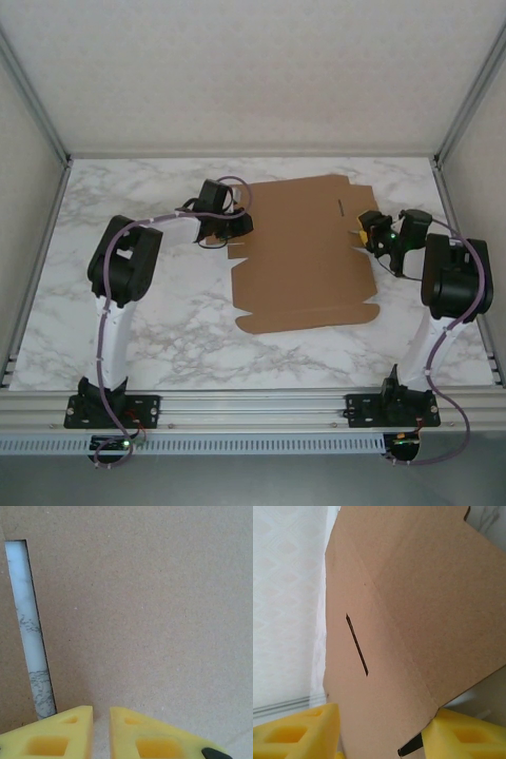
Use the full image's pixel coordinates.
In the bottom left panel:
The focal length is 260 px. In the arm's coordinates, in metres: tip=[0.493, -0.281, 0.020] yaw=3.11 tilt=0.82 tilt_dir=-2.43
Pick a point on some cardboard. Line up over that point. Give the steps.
Cardboard: at (167, 600)
Spot straight below the gripper: (92, 715)
Error right in the image ≈ 0.042 m
Error up in the image ≈ 0.048 m
Image right, in the arm's axes = (cos(yaw), sin(yaw)) = (cos(3.11), sin(3.11)) = (-1.000, 0.032)
Image up, in the arm's axes = (-sin(yaw), cos(yaw)) = (-0.032, -1.000)
Move = error right × image right + error up × image up = 0.042 × (-1.000, 0.032) + 0.048 × (-0.032, -1.000) = (-0.044, -0.047) m
New position = tip + move = (0.493, -0.281) + (-0.044, -0.047) = (0.449, -0.328) m
Distance to move = √((-0.044)² + (-0.047)²) = 0.064 m
Lined up to begin with (within 0.02 m)? 0.064 ≥ 0.02, so no
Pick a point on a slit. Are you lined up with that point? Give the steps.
Slit: at (30, 633)
Spot straight below the gripper: (92, 715)
Error right in the image ≈ -0.025 m
Error up in the image ≈ 0.031 m
Image right, in the arm's axes = (cos(yaw), sin(yaw)) = (cos(3.11), sin(3.11)) = (-1.000, 0.032)
Image up, in the arm's axes = (-sin(yaw), cos(yaw)) = (-0.032, -1.000)
Move = error right × image right + error up × image up = -0.025 × (-1.000, 0.032) + 0.031 × (-0.032, -1.000) = (0.024, -0.032) m
New position = tip + move = (0.493, -0.281) + (0.024, -0.032) = (0.517, -0.313) m
Distance to move = √(0.024² + (-0.032)²) = 0.040 m
Lined up (within 0.02 m)? 0.040 ≥ 0.02, so no
